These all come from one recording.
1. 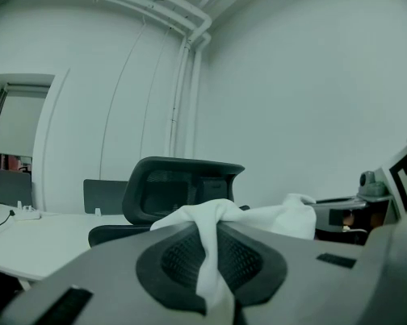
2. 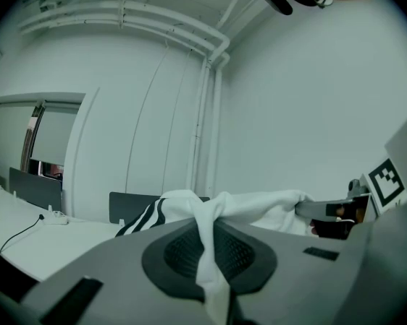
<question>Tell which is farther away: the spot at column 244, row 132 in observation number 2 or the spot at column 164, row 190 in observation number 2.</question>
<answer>The spot at column 244, row 132 in observation number 2.</answer>
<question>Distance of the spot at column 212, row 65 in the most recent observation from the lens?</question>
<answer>That's 49.2 in.</answer>
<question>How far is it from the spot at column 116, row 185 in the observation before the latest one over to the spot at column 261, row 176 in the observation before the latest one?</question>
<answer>My estimate is 40.2 in.</answer>
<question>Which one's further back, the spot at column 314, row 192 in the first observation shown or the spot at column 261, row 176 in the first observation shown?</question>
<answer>The spot at column 261, row 176 in the first observation shown, it's more distant.</answer>
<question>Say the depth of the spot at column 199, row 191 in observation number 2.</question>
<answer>Roughly 41.5 in from the viewpoint.</answer>
